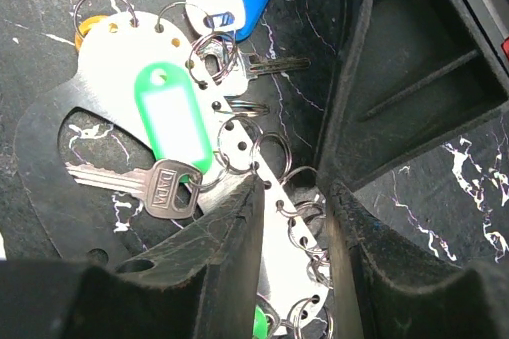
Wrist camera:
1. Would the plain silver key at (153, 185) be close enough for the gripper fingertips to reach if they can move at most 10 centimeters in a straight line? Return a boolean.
true
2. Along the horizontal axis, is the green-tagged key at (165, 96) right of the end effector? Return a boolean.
false
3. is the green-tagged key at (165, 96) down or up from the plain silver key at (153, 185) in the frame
up
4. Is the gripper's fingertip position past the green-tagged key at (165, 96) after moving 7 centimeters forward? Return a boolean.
true
